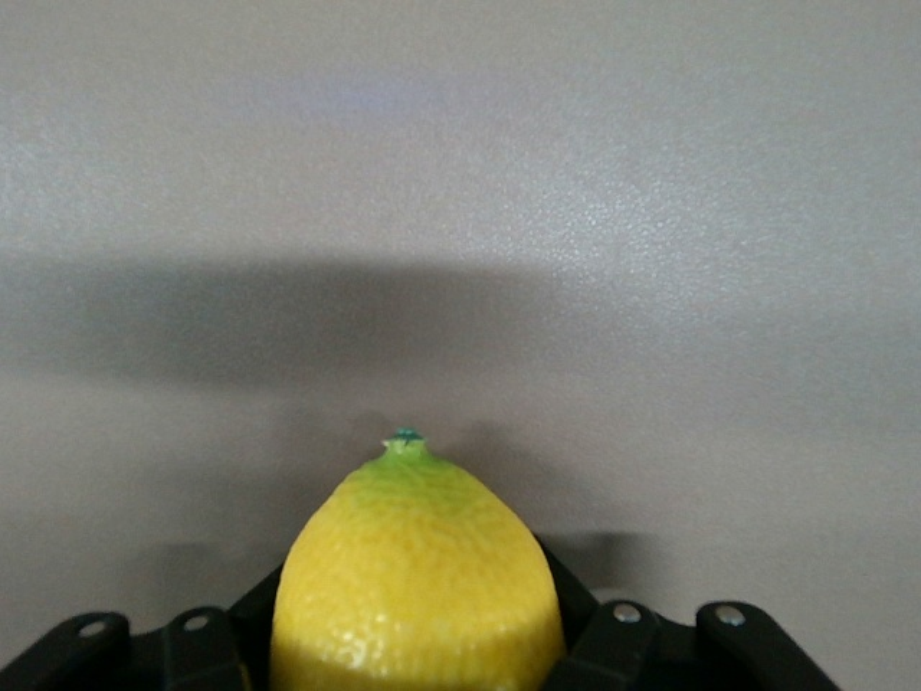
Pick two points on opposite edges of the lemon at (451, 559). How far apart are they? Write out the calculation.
Real span: about 5.3 cm
Endpoints: (287, 559), (544, 559)
Span in the image = 544 - 287 = 257 px
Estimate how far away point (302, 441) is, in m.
0.143
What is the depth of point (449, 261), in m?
0.137
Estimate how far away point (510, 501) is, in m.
0.145
